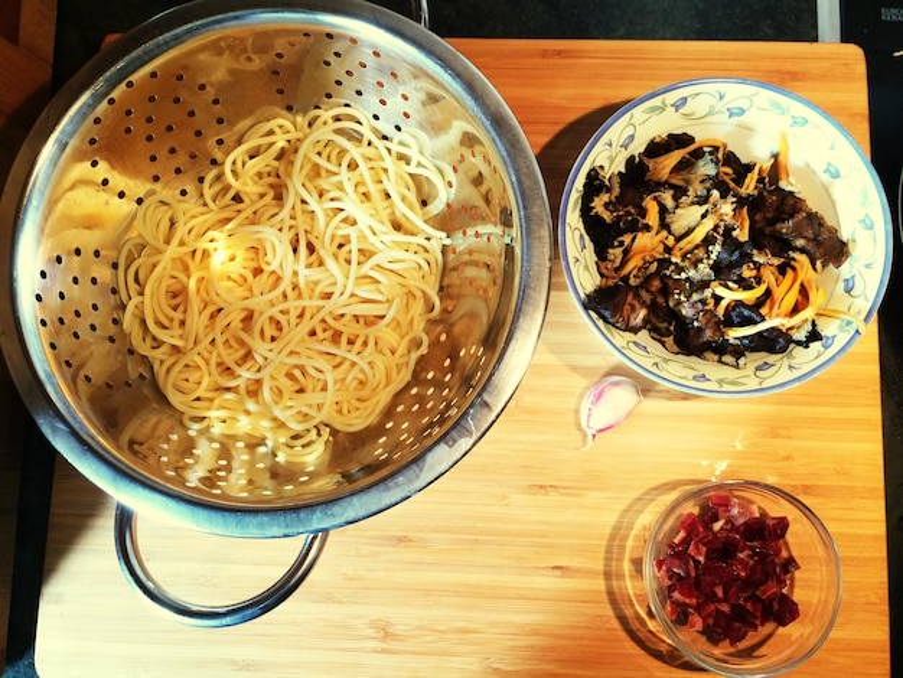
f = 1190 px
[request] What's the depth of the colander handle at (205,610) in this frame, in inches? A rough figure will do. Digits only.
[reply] 21
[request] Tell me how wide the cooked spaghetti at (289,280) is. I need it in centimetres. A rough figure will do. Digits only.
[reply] 17
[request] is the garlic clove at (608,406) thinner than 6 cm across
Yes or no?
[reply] yes
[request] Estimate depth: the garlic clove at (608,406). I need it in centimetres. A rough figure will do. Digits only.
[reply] 58
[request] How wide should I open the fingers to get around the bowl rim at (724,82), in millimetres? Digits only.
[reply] 157
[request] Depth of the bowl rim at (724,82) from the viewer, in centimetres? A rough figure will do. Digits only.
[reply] 56
